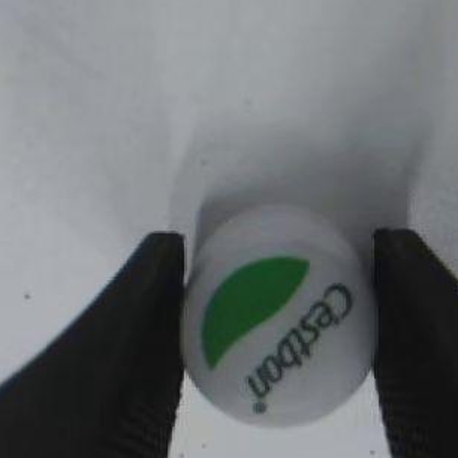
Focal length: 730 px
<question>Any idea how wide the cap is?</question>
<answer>28 mm</answer>
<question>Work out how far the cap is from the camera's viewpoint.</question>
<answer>106 mm</answer>
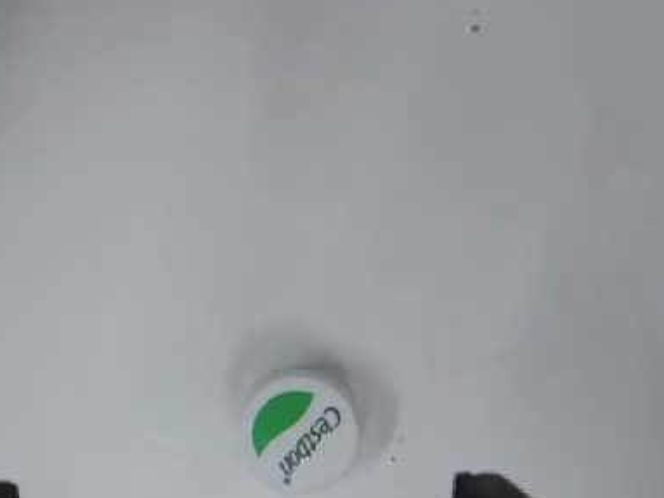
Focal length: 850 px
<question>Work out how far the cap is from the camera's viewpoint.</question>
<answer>206 mm</answer>
